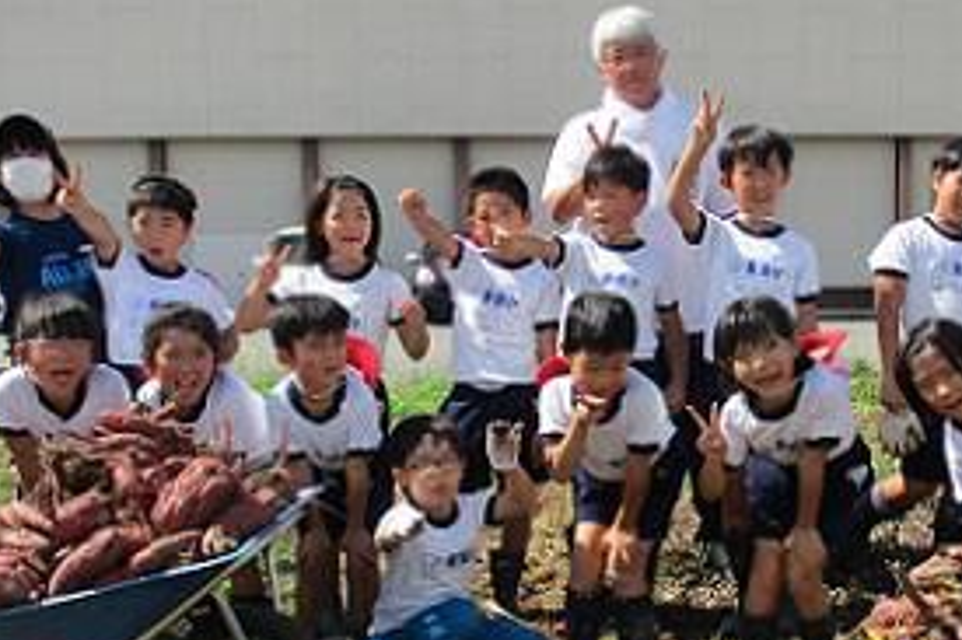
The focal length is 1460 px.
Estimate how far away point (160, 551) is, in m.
3.627
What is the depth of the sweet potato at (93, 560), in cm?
361.0
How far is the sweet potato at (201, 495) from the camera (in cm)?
377.5
